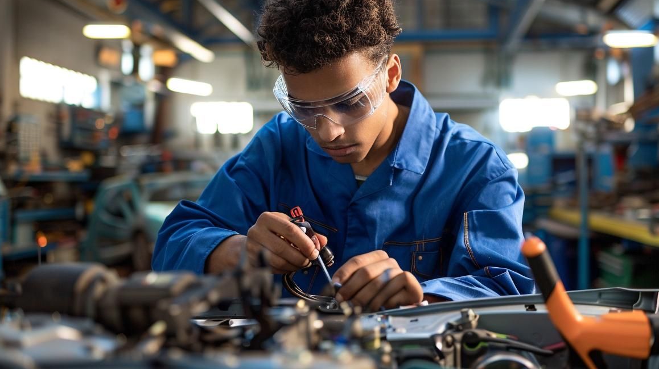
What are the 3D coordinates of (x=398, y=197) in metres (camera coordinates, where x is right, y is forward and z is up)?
(0.18, 1.54, -0.03)

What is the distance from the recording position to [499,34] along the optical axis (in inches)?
405

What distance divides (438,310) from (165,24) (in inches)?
303

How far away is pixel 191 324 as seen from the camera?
26.7 inches

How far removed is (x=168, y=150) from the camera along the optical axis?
10.5 meters

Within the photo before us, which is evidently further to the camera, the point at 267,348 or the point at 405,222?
the point at 405,222

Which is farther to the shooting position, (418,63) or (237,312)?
(418,63)

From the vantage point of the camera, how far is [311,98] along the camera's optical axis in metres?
1.31

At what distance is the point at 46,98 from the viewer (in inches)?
310

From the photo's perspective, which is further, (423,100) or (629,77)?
(629,77)

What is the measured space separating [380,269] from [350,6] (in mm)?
615

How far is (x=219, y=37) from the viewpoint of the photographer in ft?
34.4

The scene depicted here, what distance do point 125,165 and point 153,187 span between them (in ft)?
6.45

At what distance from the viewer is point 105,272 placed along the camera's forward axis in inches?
26.5

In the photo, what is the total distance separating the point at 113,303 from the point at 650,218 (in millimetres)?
3791

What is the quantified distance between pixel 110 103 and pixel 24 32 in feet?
7.53

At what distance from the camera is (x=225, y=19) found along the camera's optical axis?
8.33 m

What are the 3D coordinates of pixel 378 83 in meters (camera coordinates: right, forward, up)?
(0.11, 1.37, 0.23)

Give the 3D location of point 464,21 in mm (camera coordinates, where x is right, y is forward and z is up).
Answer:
(2834, 12291, 3409)

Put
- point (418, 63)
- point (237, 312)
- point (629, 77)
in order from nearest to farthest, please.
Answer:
point (237, 312) < point (629, 77) < point (418, 63)

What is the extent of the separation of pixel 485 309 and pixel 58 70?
8502 mm

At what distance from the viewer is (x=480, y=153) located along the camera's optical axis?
1552 mm

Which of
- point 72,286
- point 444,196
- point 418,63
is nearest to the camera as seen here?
point 72,286
